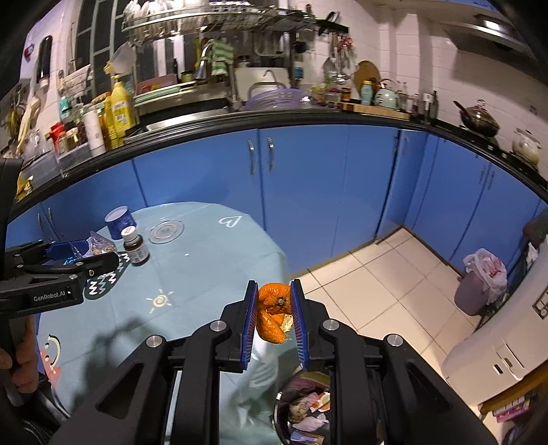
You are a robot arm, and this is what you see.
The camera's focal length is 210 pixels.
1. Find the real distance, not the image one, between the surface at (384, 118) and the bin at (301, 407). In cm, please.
108.1
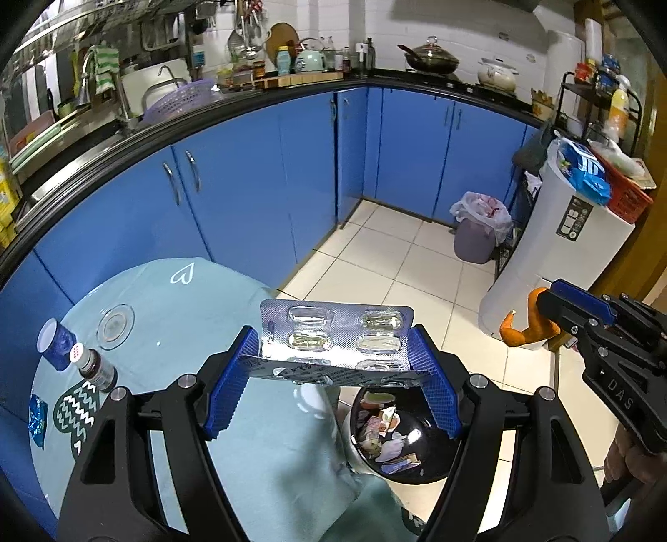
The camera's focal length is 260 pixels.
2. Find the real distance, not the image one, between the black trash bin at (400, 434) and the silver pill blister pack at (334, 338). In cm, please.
56.0
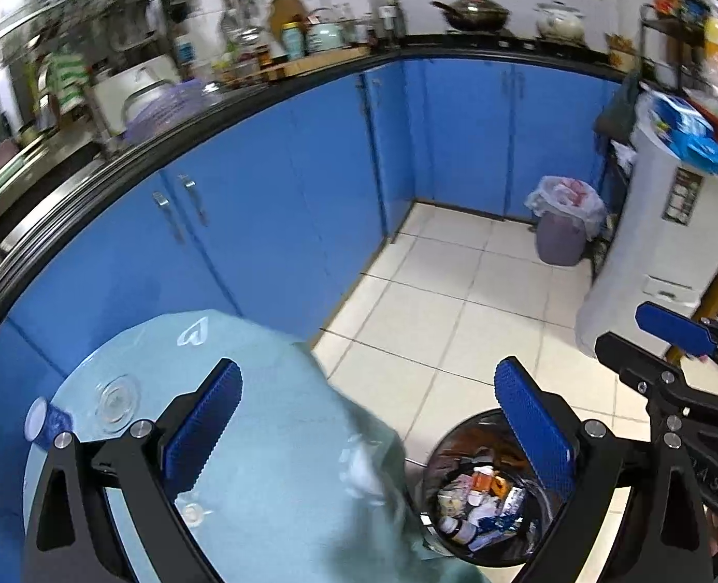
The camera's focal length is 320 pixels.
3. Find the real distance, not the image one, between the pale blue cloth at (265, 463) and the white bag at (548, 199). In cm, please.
115.6
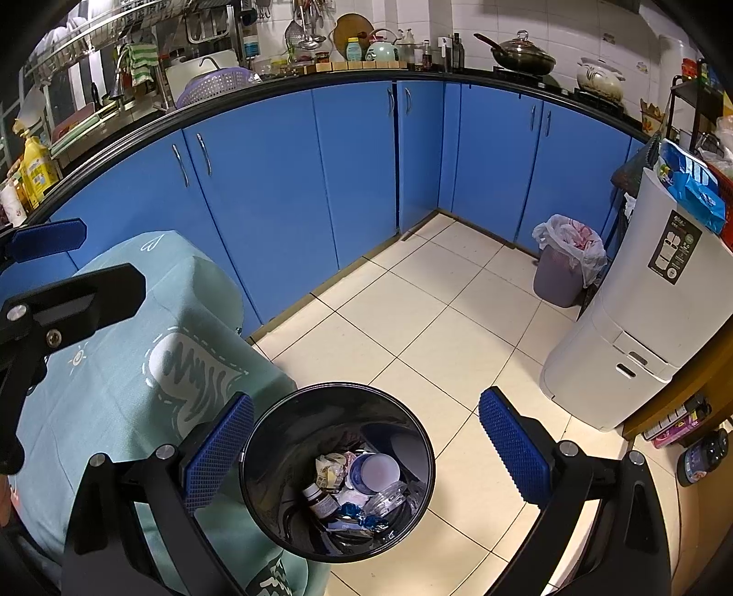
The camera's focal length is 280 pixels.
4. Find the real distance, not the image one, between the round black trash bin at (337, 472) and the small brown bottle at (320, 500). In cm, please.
6.1
